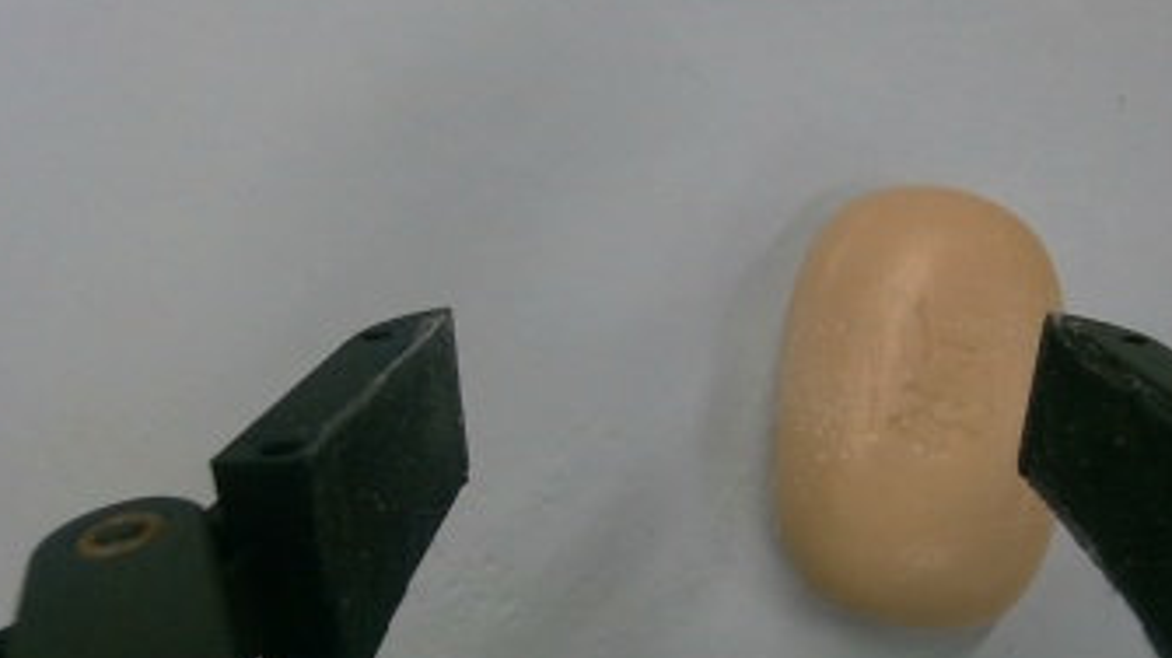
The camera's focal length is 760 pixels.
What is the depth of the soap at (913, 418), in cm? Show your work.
Physical span ≈ 9.2 cm
Endpoints: (905, 624), (924, 187)
Apparent span = √((924 - 905)² + (624 - 187)²) = 437 px
Distance = focal length × physical span / apparent span = 760 × 9.2 / 437 = 16.0 cm
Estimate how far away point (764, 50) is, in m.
0.20
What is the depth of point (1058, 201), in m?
0.19
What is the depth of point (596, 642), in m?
0.16
